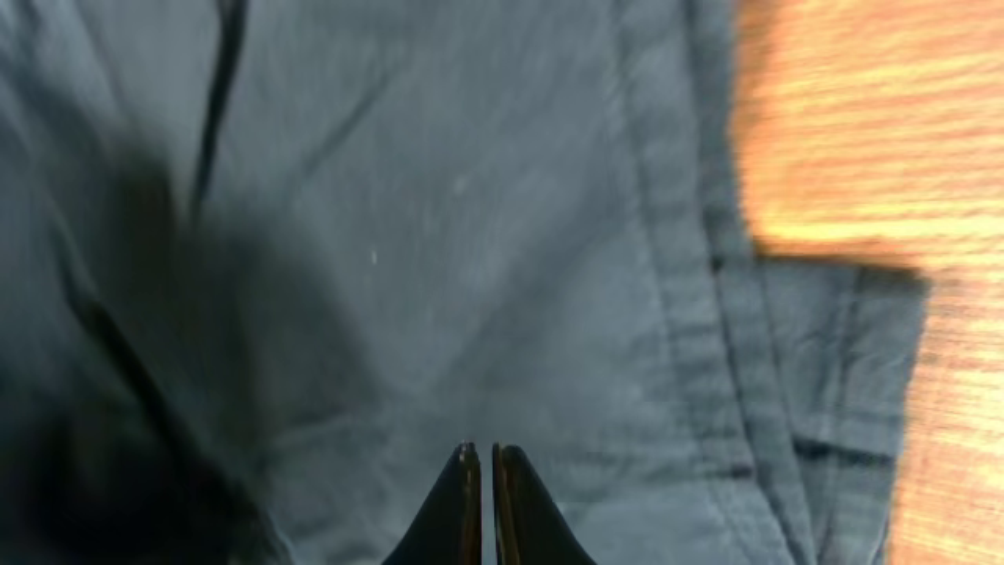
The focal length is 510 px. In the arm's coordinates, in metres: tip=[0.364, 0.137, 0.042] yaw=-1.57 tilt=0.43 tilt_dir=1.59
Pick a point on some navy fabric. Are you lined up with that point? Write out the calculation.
Navy fabric: pixel (444, 264)
Going straight down, the gripper lands at: (572, 346)
Gap right in the picture ≈ -0.037 m
Gap up in the picture ≈ 0.017 m
Picture right, in the arm's axes = (cos(yaw), sin(yaw)) = (cos(-1.57), sin(-1.57)) = (0.001, -1.000)
Picture up, in the arm's axes = (-sin(yaw), cos(yaw)) = (1.000, 0.001)
Move = gap right × picture right + gap up × picture up = -0.037 × (0.001, -1.000) + 0.017 × (1.000, 0.001) = (0.017, 0.037) m
Goal = tip + move = (0.364, 0.137) + (0.017, 0.037) = (0.381, 0.174) m
Length of the move = √(0.017² + 0.037²) = 0.041 m
Lined up (within 0.02 m)? 0.041 ≥ 0.02, so no
